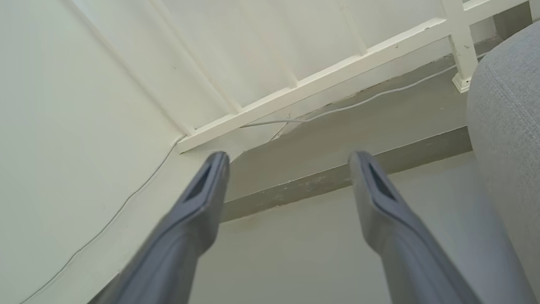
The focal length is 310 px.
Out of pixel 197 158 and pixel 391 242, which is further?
pixel 197 158

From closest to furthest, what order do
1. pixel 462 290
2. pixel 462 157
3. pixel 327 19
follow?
pixel 462 290 < pixel 462 157 < pixel 327 19

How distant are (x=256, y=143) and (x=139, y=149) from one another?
393mm

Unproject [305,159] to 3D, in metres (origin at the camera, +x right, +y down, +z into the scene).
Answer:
(0.103, 0.020, 0.862)

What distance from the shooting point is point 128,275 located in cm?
6.8

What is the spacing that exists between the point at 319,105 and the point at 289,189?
0.35 meters

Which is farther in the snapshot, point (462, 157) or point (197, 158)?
point (197, 158)

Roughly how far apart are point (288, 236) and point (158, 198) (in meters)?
0.49

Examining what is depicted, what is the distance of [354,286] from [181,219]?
58.8cm

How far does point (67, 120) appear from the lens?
2.784ft

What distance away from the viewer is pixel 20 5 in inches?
28.93

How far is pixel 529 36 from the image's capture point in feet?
1.07

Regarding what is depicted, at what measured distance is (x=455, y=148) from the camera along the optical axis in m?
0.66

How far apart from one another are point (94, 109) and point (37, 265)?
1.598 ft

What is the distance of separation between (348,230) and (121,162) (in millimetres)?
693

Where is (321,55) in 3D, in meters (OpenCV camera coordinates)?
(0.167, -0.311, 0.965)

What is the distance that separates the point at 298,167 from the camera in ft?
2.79

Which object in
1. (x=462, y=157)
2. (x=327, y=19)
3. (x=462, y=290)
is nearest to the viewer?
(x=462, y=290)

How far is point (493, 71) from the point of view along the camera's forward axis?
344mm

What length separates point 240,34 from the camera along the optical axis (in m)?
0.97

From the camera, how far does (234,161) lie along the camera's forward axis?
1.10m

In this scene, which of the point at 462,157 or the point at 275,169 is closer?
the point at 462,157

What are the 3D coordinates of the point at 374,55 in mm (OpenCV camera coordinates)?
(246, -226, 698)
